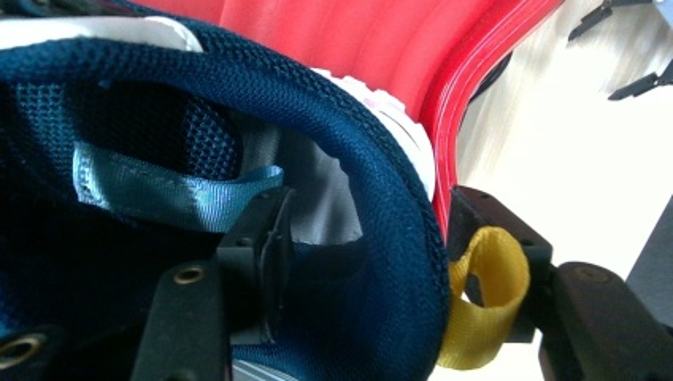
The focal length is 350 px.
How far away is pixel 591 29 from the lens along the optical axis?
1.278 ft

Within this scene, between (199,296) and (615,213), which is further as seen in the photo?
(615,213)

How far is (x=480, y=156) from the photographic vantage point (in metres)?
0.442

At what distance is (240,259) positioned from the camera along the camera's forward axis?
0.233 feet

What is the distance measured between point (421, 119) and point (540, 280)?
10.1 centimetres

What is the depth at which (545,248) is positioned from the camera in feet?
0.236

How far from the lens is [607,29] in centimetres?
38.6

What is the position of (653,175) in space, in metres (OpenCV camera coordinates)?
(0.366, -0.018, 0.396)

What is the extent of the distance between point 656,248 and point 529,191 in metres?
0.238

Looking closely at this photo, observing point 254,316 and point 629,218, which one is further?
point 629,218

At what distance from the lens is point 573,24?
0.393 meters

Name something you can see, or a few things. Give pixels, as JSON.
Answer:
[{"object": "navy collar", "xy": [397, 238]}]

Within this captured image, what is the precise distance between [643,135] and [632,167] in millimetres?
37

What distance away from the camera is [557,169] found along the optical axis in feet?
1.379

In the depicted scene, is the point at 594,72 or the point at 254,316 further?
the point at 594,72

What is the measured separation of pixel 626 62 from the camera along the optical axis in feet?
1.266

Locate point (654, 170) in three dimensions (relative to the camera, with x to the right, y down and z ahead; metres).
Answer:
(0.366, -0.023, 0.394)

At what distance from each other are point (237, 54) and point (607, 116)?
0.473 metres
